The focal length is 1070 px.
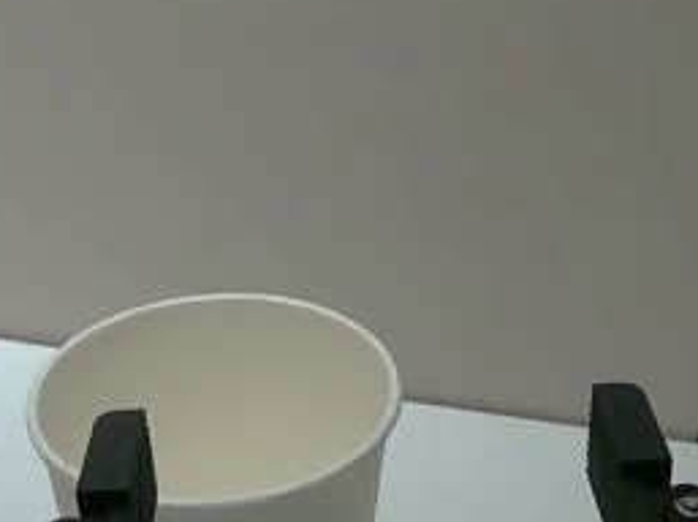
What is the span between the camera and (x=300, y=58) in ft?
1.338

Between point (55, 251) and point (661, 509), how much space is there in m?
0.386

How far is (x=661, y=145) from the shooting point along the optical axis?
0.393 m

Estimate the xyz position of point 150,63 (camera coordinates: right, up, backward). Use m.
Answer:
(-0.080, 0.079, -0.424)

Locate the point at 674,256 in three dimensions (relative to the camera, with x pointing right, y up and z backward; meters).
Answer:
(0.126, 0.002, -0.417)

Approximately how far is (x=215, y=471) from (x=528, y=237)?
0.551ft

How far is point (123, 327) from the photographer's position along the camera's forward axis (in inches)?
11.84

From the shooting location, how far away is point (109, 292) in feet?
1.619

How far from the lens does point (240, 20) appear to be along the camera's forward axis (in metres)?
0.405

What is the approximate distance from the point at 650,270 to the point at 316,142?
0.141 meters

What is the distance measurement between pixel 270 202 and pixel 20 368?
0.131 metres

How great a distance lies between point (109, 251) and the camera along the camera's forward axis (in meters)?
0.481

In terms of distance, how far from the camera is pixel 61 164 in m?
0.461

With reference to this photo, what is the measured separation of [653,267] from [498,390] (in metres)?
0.090

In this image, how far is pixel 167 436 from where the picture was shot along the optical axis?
31.5cm

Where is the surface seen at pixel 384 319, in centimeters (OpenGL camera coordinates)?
(1.5, -2.4, -46.6)

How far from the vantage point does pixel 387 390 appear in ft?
0.890
